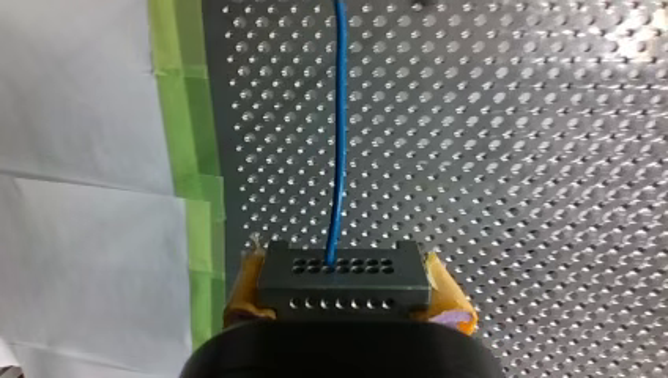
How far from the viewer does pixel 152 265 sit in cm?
51.8

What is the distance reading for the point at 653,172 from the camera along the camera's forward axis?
39.4 centimetres

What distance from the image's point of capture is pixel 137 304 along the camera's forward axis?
545 millimetres

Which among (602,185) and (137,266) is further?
(137,266)

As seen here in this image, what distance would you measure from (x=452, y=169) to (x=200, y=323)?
1.053ft

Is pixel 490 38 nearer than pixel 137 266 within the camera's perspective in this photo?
Yes

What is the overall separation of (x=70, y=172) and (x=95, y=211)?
47mm

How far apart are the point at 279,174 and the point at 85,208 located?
22.1cm

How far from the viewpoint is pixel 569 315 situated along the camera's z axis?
0.452 m

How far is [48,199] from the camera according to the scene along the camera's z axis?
0.508 metres

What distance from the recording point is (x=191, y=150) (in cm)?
45.7

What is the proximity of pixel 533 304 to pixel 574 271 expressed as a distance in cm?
4.9

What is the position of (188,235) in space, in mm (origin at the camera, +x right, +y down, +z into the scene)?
(-153, 34, 491)

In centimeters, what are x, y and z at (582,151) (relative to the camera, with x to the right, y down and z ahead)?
(20.5, -4.2, 39.8)

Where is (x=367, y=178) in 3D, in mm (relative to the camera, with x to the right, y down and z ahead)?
(29, -22, 437)

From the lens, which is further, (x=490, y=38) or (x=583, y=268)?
(x=583, y=268)

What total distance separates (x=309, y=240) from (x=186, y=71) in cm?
19.4

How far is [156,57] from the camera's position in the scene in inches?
16.98

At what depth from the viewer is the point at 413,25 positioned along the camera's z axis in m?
0.386

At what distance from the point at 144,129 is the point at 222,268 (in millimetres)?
159

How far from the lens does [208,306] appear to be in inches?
20.39

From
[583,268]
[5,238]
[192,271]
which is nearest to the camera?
[583,268]

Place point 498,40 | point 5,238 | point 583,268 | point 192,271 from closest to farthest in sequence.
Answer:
point 498,40 → point 583,268 → point 192,271 → point 5,238
